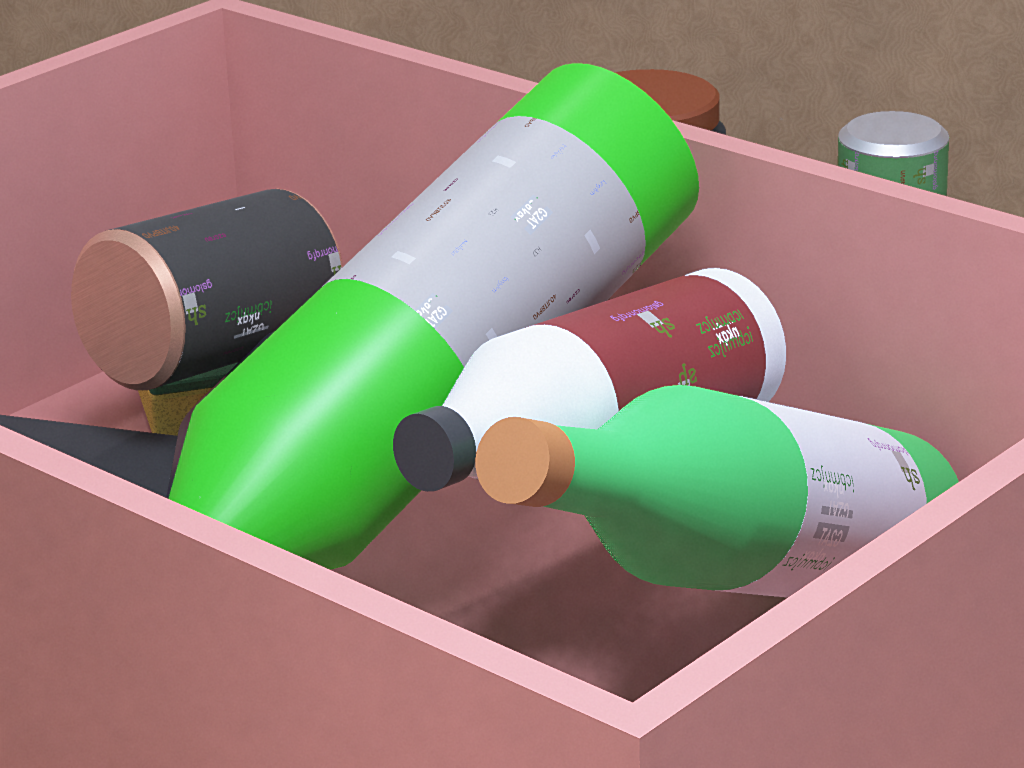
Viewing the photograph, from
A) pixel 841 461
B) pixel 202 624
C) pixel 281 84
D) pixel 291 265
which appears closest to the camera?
pixel 202 624

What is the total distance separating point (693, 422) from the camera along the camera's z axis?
1.048 metres

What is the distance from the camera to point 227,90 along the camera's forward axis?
147.2 cm

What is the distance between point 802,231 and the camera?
1.246 meters

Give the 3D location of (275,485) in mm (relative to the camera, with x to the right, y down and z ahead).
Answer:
(-91, 39, 1099)

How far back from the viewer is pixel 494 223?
1.167 m

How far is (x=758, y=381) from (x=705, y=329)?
1.59 inches

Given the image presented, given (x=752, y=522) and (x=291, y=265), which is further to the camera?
(x=291, y=265)

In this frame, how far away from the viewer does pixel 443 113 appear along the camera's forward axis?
4.498 ft

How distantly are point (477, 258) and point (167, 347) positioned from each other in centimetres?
17.7

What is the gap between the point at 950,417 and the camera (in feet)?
4.027

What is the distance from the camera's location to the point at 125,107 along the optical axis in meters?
1.421

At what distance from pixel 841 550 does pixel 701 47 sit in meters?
0.675

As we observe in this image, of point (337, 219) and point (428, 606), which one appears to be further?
point (337, 219)

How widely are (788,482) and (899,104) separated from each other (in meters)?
0.688

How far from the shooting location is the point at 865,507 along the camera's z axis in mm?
1127

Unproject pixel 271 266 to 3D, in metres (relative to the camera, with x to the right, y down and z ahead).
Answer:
(-0.109, -0.053, 1.296)

